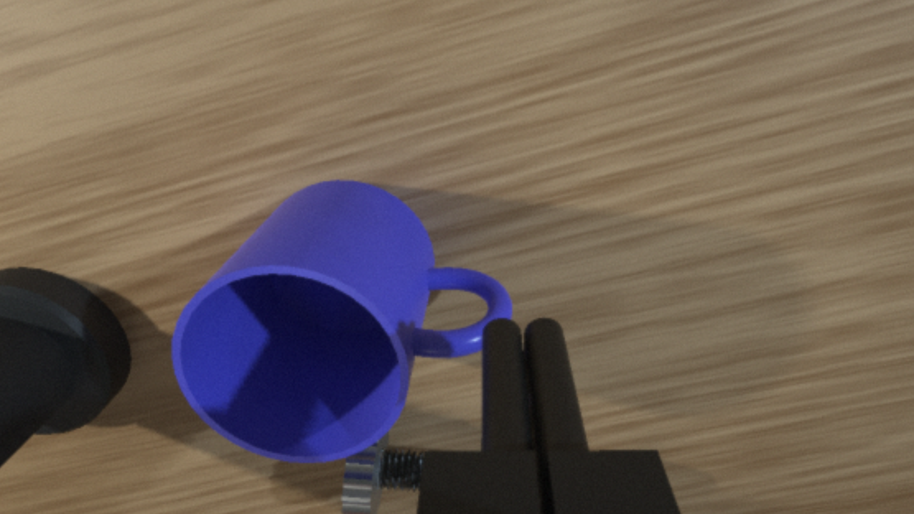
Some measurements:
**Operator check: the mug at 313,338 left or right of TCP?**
Left for the mug at 313,338.

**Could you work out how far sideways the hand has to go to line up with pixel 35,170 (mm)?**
Roughly 221 mm to the left.

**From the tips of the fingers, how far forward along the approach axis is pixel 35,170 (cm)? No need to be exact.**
Pixel 35,170 is 11 cm ahead.

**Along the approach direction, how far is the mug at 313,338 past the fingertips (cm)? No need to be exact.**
9 cm more.

